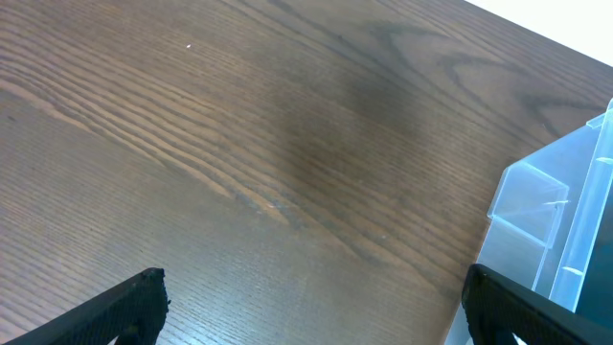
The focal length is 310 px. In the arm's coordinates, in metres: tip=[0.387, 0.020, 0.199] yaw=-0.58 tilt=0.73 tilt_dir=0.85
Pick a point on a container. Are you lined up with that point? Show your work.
Container: pixel (546, 212)
Spot straight below the gripper: (279, 265)
Offset right in the image ≈ 0.285 m
Offset up in the image ≈ 0.056 m
Image right, in the arm's axes = (cos(yaw), sin(yaw)) = (cos(-0.58), sin(-0.58)) = (0.836, -0.548)
Image up, in the arm's axes = (-sin(yaw), cos(yaw)) = (0.548, 0.836)
Move = offset right × image right + offset up × image up = 0.285 × (0.836, -0.548) + 0.056 × (0.548, 0.836) = (0.269, -0.109) m
Target = tip + move = (0.387, 0.020) + (0.269, -0.109) = (0.656, -0.089) m
Length of the move = √(0.269² + (-0.109)²) = 0.290 m
Lined up (within 0.02 m)? 0.290 ≥ 0.02, so no
